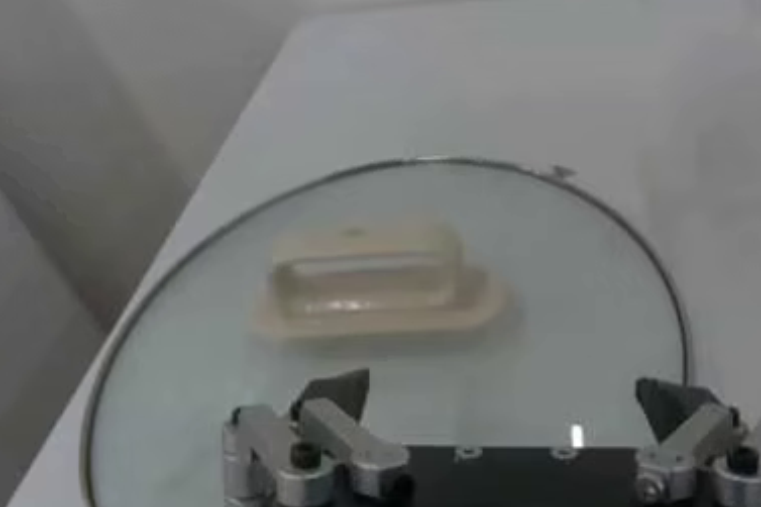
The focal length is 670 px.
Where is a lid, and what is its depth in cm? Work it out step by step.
Position in the image: (517, 382)
Edges: (82, 464), (648, 248)
Apparent size = √((648 - 82)² + (464 - 248)²) = 606 px
True size ≈ 28.7 cm
Depth = focal length × true size / apparent size = 670 × 28.7 / 606 = 31.7 cm
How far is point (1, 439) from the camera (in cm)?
59.5
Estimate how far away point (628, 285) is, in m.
0.33
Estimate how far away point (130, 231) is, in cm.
82.2
